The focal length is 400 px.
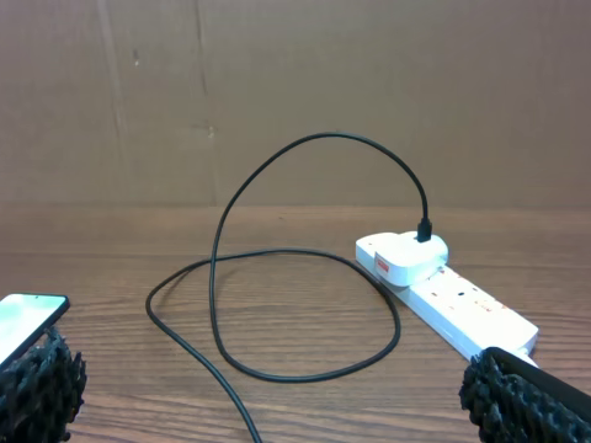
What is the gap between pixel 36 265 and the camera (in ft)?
1.609

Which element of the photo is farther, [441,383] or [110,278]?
[110,278]

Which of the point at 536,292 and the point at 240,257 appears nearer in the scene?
the point at 536,292

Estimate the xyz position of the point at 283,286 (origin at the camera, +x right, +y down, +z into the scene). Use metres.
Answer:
(-0.013, 0.071, 0.438)

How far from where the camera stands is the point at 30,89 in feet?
1.945

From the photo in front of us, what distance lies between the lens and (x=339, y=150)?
0.598 metres

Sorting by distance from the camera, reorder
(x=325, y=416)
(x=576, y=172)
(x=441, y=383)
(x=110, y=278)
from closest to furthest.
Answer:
(x=325, y=416), (x=441, y=383), (x=110, y=278), (x=576, y=172)

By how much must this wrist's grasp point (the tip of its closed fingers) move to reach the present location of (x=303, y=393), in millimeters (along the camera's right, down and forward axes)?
(9, 99, 216)

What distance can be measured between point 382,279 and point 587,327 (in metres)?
0.187

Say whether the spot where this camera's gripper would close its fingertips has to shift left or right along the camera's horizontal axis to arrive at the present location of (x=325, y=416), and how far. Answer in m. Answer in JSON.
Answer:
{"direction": "right", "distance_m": 0.025}

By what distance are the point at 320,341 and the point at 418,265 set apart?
4.59 inches

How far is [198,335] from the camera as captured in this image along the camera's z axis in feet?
1.219

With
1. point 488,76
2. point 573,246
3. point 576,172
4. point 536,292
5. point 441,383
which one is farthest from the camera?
point 576,172

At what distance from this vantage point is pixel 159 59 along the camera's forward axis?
56.2 cm

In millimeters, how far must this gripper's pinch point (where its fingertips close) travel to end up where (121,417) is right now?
260

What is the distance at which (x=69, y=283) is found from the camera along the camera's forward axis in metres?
0.452

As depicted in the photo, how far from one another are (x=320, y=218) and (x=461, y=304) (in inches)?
10.62

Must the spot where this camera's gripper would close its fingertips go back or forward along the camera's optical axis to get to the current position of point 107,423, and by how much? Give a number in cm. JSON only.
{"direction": "forward", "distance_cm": 19.3}

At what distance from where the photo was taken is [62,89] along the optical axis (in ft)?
1.934

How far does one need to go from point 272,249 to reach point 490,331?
0.266 m

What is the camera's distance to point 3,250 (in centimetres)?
52.5

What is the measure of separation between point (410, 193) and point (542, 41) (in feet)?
0.840

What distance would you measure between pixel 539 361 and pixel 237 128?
0.467 m

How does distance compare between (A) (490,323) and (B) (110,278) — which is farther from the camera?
(B) (110,278)

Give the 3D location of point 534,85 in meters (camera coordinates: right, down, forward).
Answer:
(0.320, -0.182, 0.539)

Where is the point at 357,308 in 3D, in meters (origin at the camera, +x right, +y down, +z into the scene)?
(0.062, 0.087, 0.403)

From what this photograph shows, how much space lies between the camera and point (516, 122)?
0.562m
